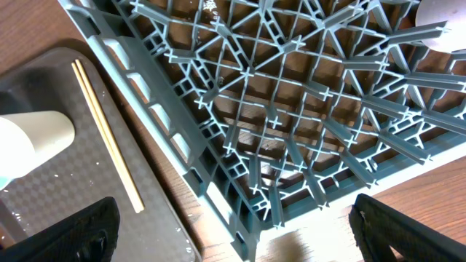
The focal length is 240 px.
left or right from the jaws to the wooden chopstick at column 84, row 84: Left
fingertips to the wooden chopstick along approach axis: 25 cm
